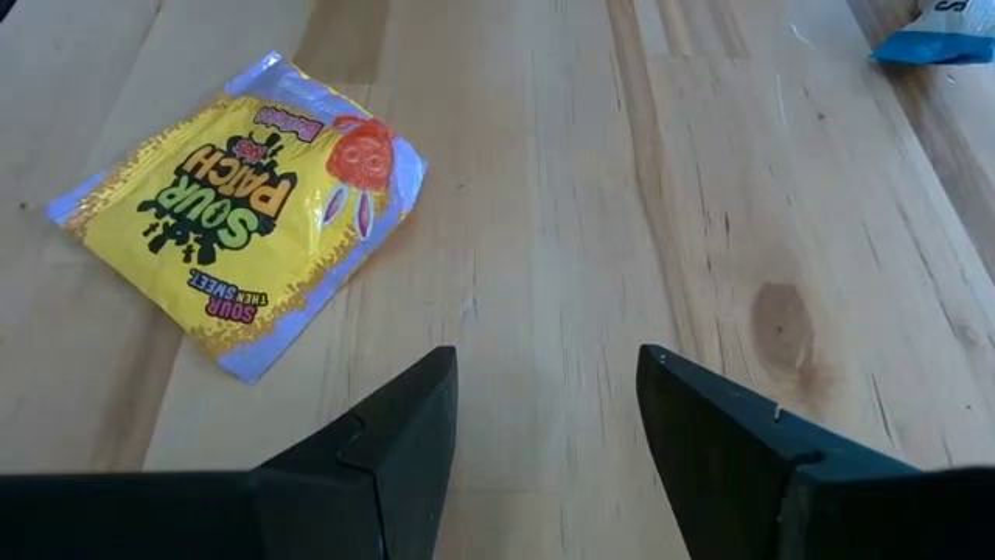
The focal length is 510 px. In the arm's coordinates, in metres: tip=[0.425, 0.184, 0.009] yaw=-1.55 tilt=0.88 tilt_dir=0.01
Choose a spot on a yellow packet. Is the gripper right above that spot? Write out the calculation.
Yellow packet: at (249, 196)
Spot straight below the gripper: (550, 389)
Gap right in the picture ≈ -0.076 m
Gap up in the picture ≈ 0.044 m
Picture right, in the arm's axes = (cos(yaw), sin(yaw)) = (cos(-1.55), sin(-1.55)) = (0.021, -1.000)
Picture up, in the arm's axes = (-sin(yaw), cos(yaw)) = (1.000, 0.021)
Move = gap right × picture right + gap up × picture up = -0.076 × (0.021, -1.000) + 0.044 × (1.000, 0.021) = (0.042, 0.077) m
Target = tip + move = (0.425, 0.184) + (0.042, 0.077) = (0.467, 0.261) m
Length of the move = √(0.042² + 0.077²) = 0.088 m
Lined up (within 0.02 m)? 0.088 ≥ 0.02, so no
